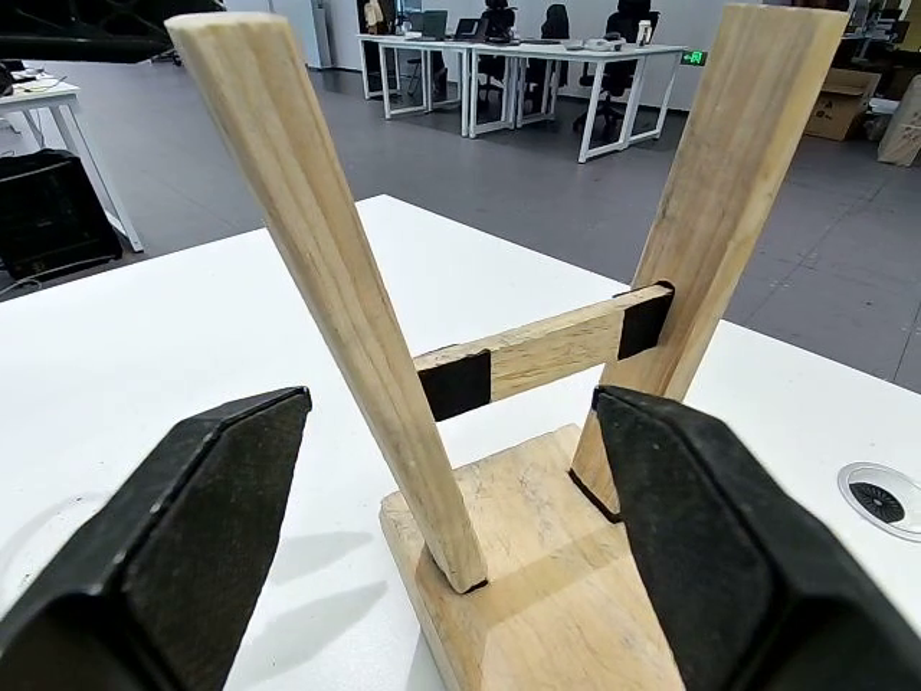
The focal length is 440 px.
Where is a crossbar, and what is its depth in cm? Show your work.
Location: (540, 353)
Edges: (542, 319), (562, 378)
Size in the image = sqrt((562 - 542)^2 + (378 - 319)^2) = 62 px
True size: about 2.4 cm
Depth = focal length * true size / size in the image = 440 * 2.4 / 62 = 17.0 cm
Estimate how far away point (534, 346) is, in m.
0.15
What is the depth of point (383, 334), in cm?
11.0
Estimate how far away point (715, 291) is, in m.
0.16
